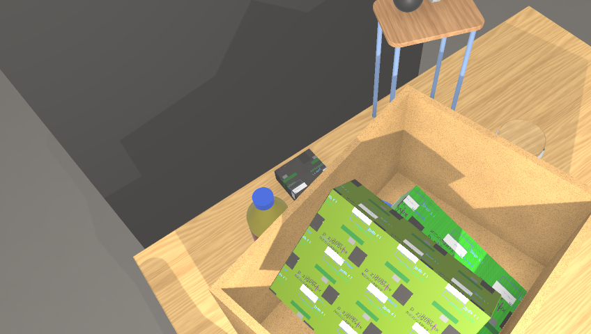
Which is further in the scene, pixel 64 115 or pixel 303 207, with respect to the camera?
pixel 64 115

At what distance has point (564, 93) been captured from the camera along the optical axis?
100.5 cm

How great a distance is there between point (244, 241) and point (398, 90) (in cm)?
42.7

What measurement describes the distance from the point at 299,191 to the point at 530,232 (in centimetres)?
36.7

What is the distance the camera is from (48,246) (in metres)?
1.927

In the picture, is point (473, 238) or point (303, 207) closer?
point (303, 207)

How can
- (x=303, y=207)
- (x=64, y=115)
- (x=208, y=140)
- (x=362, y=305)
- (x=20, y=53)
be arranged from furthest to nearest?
(x=208, y=140), (x=64, y=115), (x=20, y=53), (x=303, y=207), (x=362, y=305)

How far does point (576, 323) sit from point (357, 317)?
400 millimetres

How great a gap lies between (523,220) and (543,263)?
0.094 metres

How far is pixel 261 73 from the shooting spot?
121.8 cm

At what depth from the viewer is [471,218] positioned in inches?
34.50

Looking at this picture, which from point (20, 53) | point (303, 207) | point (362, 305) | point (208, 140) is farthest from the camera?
point (208, 140)

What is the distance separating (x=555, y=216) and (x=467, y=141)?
0.156m

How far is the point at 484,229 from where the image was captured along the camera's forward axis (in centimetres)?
86.8

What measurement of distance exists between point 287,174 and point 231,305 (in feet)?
1.154

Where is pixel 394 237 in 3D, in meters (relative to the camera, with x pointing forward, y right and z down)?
(0.554, 0.104, 0.074)

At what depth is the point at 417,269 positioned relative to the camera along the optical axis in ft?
1.783

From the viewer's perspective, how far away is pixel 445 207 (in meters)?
0.895

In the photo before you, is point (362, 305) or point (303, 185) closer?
point (362, 305)

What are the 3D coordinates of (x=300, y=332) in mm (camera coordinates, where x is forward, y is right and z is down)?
(804, 8, 251)

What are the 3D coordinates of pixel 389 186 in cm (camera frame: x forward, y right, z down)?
(92.6, 16.5, 3.5)

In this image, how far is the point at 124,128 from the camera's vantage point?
108.3 cm

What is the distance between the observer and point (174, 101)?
111.6cm
